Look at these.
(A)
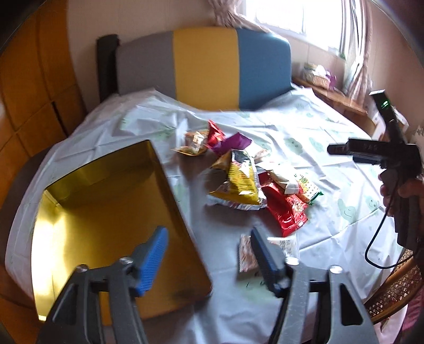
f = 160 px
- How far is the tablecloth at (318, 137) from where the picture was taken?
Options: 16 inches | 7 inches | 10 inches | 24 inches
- 16 inches
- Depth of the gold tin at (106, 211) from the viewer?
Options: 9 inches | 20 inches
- 9 inches
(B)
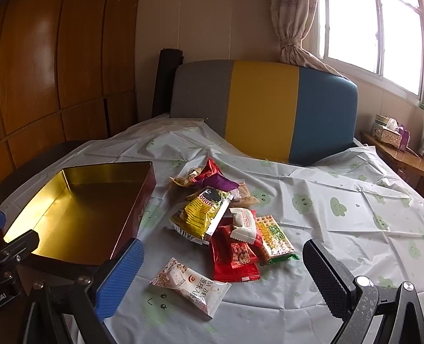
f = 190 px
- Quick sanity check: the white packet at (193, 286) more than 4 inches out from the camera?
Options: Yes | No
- Yes
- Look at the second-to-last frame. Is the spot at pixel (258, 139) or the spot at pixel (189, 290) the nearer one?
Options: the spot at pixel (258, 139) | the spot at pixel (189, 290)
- the spot at pixel (189, 290)
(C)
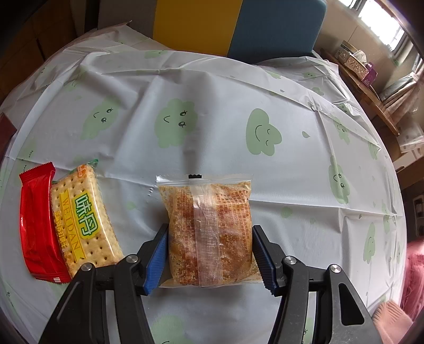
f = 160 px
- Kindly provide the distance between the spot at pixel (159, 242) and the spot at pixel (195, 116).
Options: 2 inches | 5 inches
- 5 inches
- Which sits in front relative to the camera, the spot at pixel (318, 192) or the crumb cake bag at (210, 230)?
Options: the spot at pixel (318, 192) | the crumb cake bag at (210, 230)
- the crumb cake bag at (210, 230)
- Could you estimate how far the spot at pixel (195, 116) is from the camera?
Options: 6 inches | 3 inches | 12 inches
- 6 inches
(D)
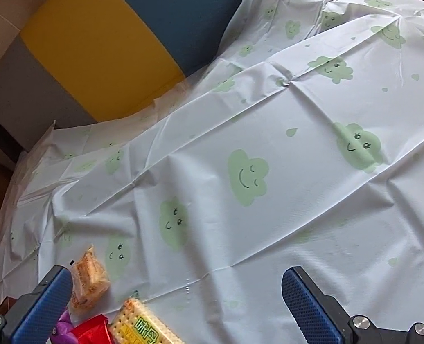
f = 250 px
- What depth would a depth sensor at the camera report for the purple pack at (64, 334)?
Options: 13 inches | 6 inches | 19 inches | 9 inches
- 9 inches
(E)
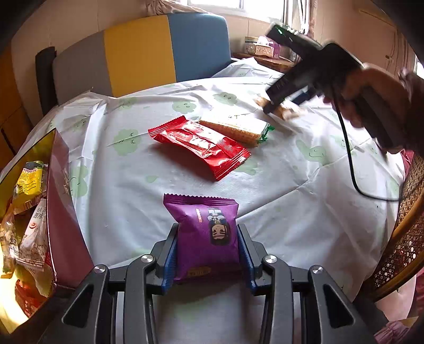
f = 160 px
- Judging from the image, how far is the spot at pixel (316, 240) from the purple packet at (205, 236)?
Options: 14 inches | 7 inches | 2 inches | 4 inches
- 4 inches
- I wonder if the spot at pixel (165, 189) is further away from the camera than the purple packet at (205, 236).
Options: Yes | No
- Yes
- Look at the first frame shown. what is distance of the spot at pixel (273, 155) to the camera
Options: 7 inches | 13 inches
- 13 inches
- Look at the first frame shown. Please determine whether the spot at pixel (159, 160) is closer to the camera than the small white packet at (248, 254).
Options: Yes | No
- No
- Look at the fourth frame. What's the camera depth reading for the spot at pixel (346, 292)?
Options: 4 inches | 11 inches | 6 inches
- 6 inches
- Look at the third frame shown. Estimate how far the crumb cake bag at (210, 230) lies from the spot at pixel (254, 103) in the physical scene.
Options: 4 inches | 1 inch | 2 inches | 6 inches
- 6 inches
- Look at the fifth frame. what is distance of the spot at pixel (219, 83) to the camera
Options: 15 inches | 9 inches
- 15 inches
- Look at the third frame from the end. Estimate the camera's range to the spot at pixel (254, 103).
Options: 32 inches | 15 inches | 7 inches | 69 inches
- 7 inches
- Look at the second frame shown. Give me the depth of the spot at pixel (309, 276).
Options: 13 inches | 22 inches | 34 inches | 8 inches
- 8 inches
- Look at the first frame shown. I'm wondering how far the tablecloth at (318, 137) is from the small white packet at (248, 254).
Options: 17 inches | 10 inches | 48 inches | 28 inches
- 17 inches
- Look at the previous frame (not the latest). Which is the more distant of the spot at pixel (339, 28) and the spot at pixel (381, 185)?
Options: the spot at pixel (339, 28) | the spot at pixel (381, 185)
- the spot at pixel (339, 28)
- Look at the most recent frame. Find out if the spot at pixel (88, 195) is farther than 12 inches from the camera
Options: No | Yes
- No
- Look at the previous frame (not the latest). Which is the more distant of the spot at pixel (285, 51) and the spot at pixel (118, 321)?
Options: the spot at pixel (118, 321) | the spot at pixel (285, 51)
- the spot at pixel (285, 51)
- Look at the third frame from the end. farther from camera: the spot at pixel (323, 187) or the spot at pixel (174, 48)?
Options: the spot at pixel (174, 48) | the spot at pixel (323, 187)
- the spot at pixel (174, 48)
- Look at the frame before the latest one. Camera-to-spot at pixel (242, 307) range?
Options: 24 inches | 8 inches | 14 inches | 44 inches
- 8 inches
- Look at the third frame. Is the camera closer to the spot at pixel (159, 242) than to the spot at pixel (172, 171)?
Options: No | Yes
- Yes
